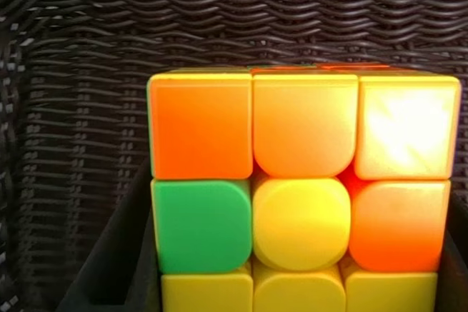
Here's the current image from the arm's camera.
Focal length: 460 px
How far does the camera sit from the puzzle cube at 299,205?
The puzzle cube at 299,205 lies at roughly 9.3 centimetres from the camera.

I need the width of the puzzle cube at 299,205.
The real-world width of the puzzle cube at 299,205 is close to 2.0 centimetres.

